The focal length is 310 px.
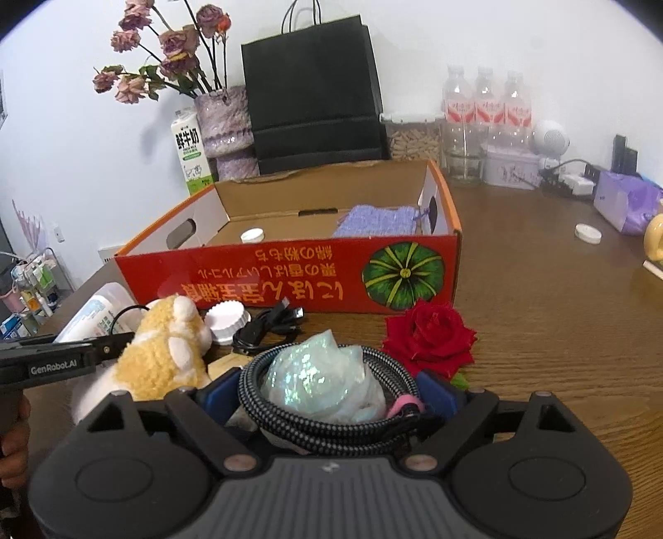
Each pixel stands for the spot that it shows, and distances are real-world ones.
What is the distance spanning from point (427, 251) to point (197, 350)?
0.548ft

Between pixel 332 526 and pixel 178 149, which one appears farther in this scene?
pixel 178 149

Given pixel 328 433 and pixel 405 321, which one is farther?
pixel 405 321

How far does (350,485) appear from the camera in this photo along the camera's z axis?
49 mm

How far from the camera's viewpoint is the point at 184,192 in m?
0.811

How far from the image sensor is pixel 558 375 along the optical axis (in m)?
0.166

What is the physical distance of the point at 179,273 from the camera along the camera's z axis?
0.847ft

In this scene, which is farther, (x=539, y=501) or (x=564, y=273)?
(x=564, y=273)

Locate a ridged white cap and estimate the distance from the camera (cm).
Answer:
(226, 321), 24.4 cm

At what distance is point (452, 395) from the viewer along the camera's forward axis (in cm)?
10.3

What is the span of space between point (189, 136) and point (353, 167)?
0.465 m

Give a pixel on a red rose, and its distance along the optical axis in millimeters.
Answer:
(429, 336), 175 millimeters

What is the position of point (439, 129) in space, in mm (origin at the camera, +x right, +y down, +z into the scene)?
(191, -303, 468)

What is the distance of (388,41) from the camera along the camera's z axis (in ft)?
1.505

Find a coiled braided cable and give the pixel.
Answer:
(315, 427)

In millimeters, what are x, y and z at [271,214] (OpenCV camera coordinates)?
(-93, -131, 458)

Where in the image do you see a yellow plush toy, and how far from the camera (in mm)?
(166,344), 166 mm

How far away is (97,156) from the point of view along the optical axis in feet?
2.600

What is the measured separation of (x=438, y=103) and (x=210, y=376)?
64.1 centimetres

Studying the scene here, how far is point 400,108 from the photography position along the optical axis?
551 millimetres

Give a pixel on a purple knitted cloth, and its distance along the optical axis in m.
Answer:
(377, 222), 0.368 m

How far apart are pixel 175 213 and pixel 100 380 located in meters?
0.271
